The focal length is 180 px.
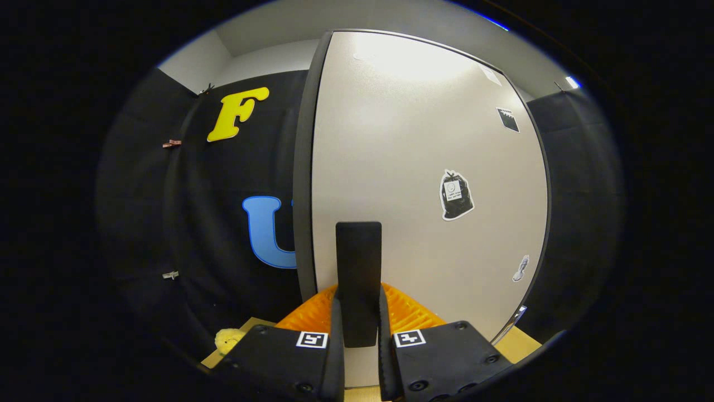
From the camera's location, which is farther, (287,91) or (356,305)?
(287,91)

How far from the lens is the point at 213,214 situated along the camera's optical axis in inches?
21.10

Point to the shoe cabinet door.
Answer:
(413,167)

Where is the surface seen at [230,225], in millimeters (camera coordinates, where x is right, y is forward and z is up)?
(-489, 555, -75)

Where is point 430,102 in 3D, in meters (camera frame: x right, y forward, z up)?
(0.074, 0.153, 0.129)

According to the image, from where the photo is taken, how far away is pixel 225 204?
55.4 cm

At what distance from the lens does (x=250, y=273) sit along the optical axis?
1.837ft

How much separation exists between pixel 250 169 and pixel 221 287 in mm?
571

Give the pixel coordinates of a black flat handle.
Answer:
(358, 262)

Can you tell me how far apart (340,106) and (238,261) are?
691mm

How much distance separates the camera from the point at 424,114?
0.503ft

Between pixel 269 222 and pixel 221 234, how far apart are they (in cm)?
21.7

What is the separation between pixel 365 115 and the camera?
5.85 inches

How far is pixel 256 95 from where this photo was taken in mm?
573

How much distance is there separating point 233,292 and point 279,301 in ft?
0.681

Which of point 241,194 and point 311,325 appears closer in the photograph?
point 311,325

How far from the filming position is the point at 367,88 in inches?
5.82

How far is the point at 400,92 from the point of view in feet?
0.493

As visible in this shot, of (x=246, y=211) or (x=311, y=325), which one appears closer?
(x=311, y=325)
